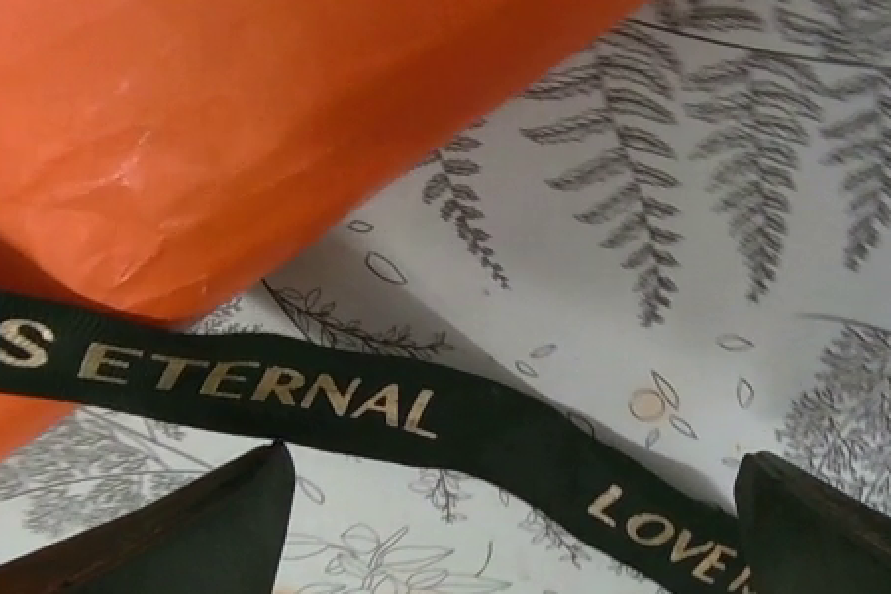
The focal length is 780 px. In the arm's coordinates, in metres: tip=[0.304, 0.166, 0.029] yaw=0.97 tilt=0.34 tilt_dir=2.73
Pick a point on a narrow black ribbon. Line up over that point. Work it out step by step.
Narrow black ribbon: at (408, 412)
Going straight down, the gripper lands at: (516, 430)
Offset right in the image ≈ -0.020 m
Offset up in the image ≈ 0.008 m
Image right, in the arm's axes = (cos(yaw), sin(yaw)) = (cos(0.97), sin(0.97)) = (0.565, 0.825)
Image up, in the arm's axes = (-sin(yaw), cos(yaw)) = (-0.825, 0.565)
Move = offset right * image right + offset up * image up = -0.020 * (0.565, 0.825) + 0.008 * (-0.825, 0.565) = (-0.018, -0.012) m
Target = tip + move = (0.304, 0.166) + (-0.018, -0.012) = (0.286, 0.154) m
Distance to move = sqrt((-0.018)^2 + (-0.012)^2) = 0.022 m
Lined up before the move (within 0.02 m)? 0.022 >= 0.02, so no
